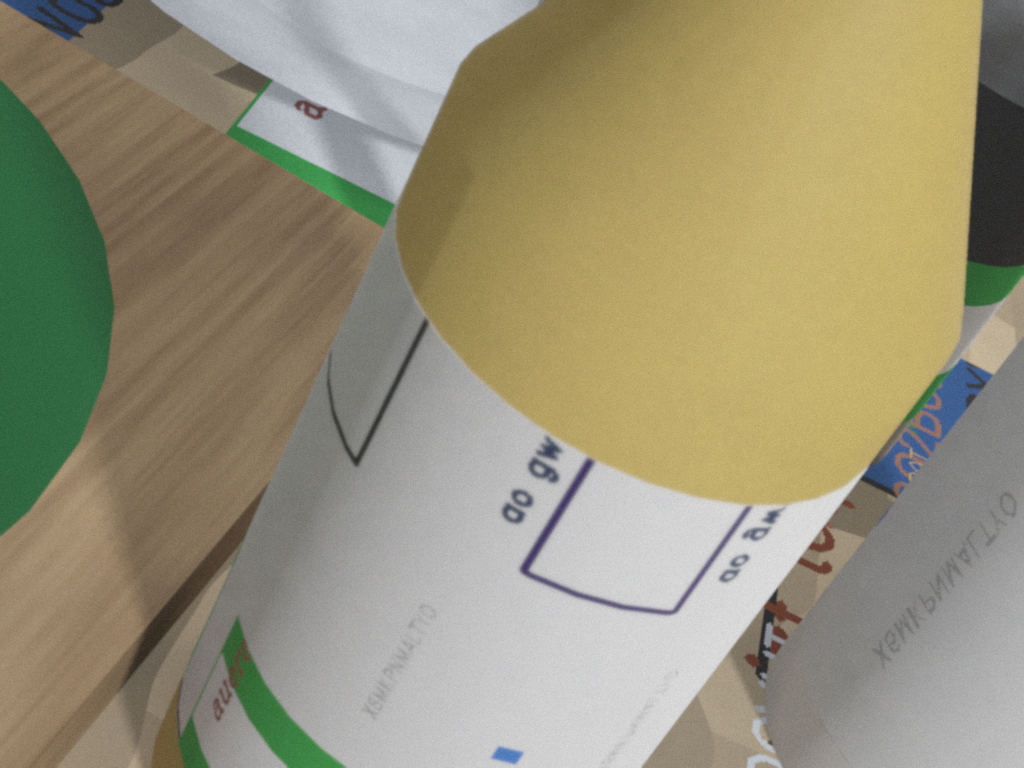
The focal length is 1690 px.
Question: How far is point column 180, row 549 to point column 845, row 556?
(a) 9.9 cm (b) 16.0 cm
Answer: (b) 16.0 cm

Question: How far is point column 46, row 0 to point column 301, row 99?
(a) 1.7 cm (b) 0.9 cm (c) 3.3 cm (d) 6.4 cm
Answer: (d) 6.4 cm

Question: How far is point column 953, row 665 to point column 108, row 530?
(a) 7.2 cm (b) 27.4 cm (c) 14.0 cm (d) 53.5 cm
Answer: (c) 14.0 cm

